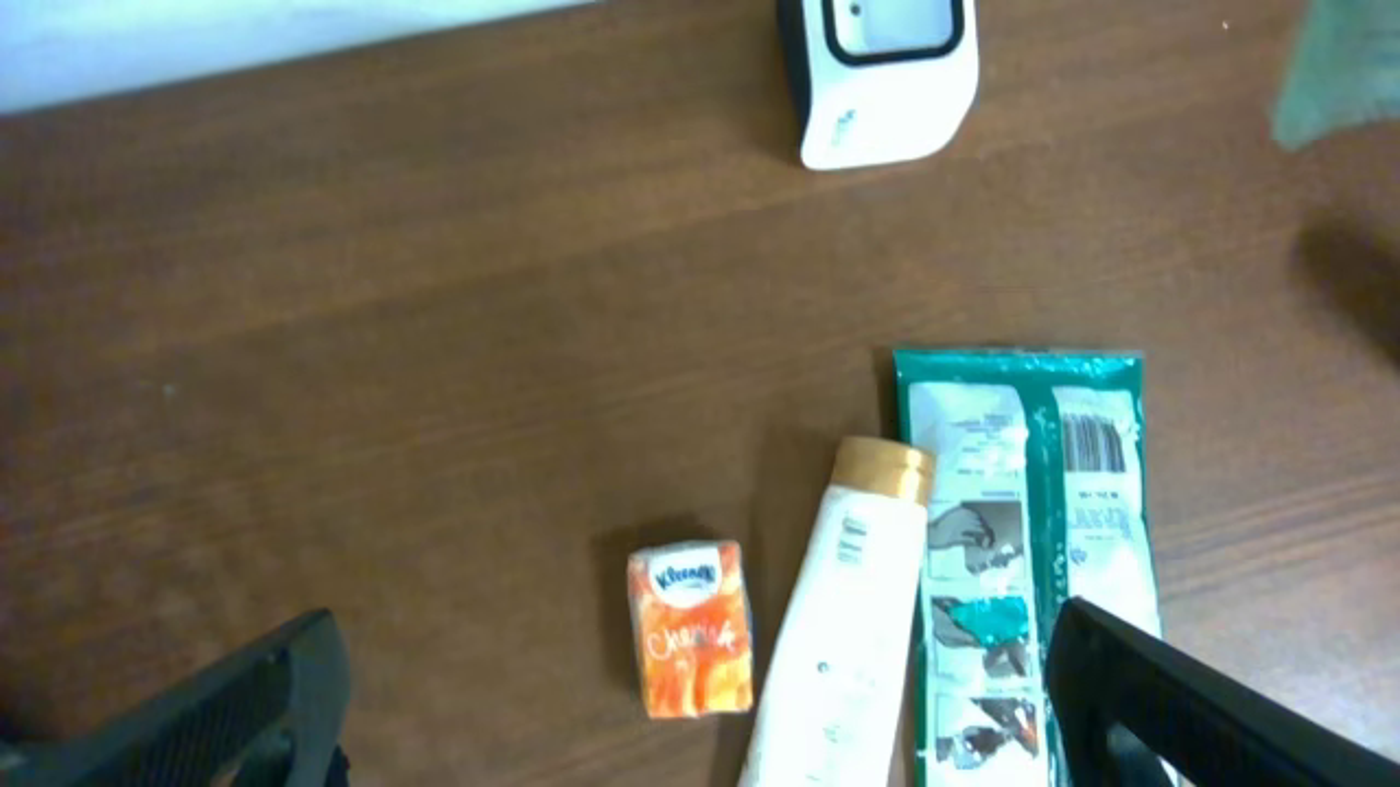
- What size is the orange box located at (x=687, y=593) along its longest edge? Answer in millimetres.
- 78 mm
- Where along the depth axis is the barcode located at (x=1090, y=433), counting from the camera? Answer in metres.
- 0.377 m
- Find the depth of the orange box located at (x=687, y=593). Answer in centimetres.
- 33.6 cm
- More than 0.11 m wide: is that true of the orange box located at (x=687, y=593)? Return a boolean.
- False
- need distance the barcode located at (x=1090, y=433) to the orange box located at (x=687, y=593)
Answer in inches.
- 9.0 in
